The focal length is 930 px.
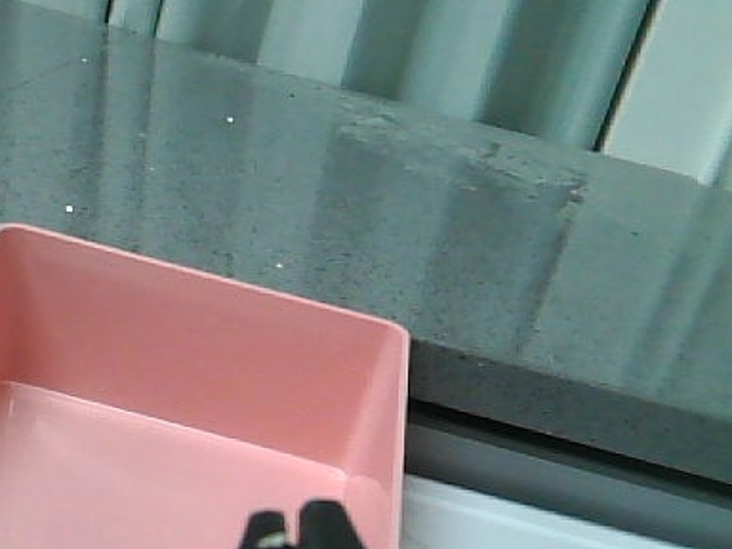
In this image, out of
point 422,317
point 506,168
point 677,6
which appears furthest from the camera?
point 677,6

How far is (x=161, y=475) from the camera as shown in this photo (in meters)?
0.50

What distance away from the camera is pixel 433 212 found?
2.518 feet

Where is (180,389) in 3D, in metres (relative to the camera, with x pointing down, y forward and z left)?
(0.068, 0.542, 0.110)

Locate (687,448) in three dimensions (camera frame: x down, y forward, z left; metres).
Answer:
(0.100, 0.547, -0.183)

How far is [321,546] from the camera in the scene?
0.10 meters

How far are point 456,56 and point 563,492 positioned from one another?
2.290ft

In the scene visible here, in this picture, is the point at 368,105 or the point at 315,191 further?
the point at 368,105

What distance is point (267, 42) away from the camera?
117.1 centimetres

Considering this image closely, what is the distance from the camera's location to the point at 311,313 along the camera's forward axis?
0.52 metres

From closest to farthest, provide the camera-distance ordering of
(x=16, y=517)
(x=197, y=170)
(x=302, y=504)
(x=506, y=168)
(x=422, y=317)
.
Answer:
(x=16, y=517) → (x=302, y=504) → (x=422, y=317) → (x=197, y=170) → (x=506, y=168)

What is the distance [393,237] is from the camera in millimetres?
690

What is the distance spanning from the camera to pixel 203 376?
0.54 meters

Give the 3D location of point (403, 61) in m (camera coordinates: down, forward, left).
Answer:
(-0.262, 1.177, -0.045)

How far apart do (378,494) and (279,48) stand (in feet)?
2.78

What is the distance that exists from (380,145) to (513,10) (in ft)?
0.97

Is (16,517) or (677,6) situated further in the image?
(677,6)

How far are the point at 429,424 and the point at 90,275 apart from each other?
8.63 inches

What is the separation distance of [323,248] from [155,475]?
204mm

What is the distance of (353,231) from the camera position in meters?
0.68

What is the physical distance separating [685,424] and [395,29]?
73.9 cm

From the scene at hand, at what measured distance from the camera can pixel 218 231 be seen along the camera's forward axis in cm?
62.0
